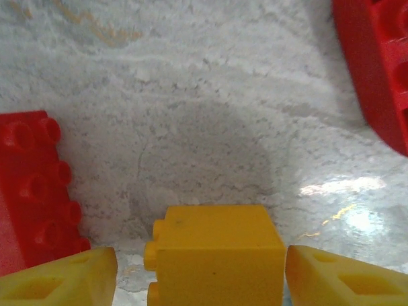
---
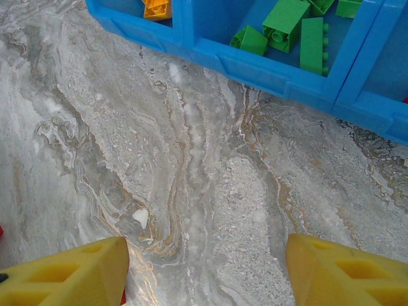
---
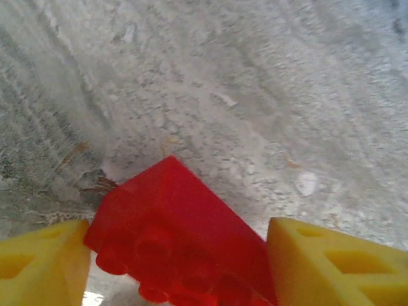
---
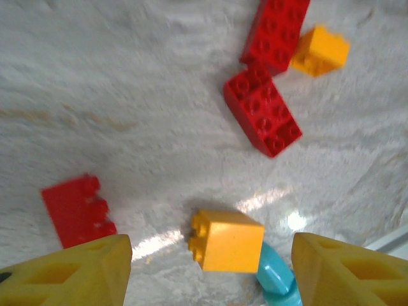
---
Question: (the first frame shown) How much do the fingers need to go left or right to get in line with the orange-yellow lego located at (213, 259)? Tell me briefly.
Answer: 4 millimeters right.

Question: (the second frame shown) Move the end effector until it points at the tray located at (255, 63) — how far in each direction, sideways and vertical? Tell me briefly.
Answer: You'd go 44 millimeters right and 50 millimeters up.

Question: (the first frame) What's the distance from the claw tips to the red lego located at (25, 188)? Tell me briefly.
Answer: About 61 millimeters straight-line.

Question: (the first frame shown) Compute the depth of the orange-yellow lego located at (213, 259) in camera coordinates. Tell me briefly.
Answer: Maybe 76 millimeters.

